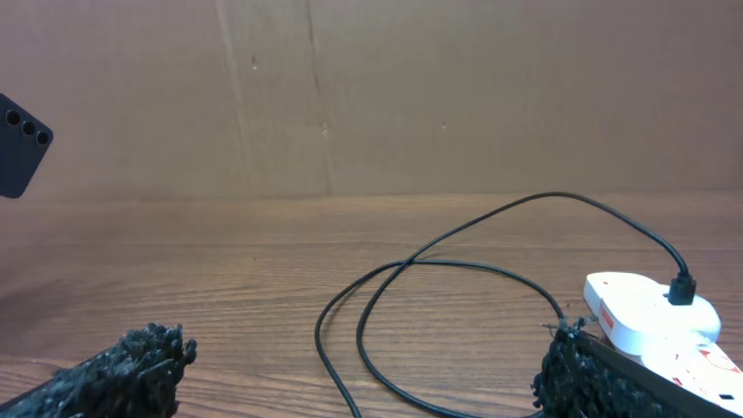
Should the end effector go left or right so it's aligned with the white adapter at (x=662, y=332)?
Answer: right
How far away along the pointing direction is the white adapter at (x=662, y=332) from the gripper fingertips?
Answer: 13.3 centimetres
